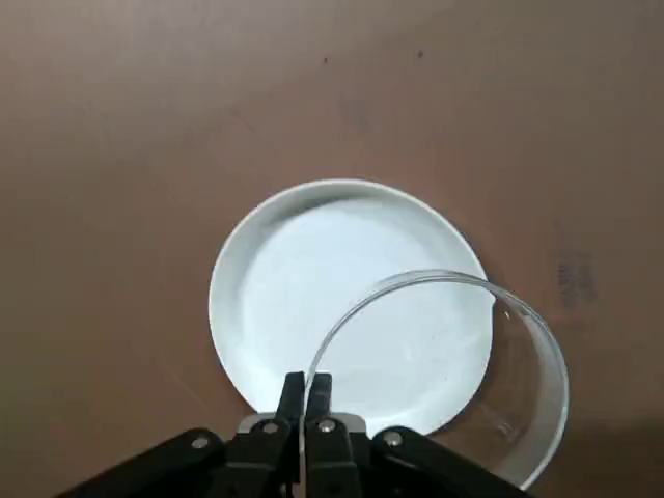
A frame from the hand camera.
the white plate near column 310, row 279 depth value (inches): 10.8
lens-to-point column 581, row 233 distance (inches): 9.3
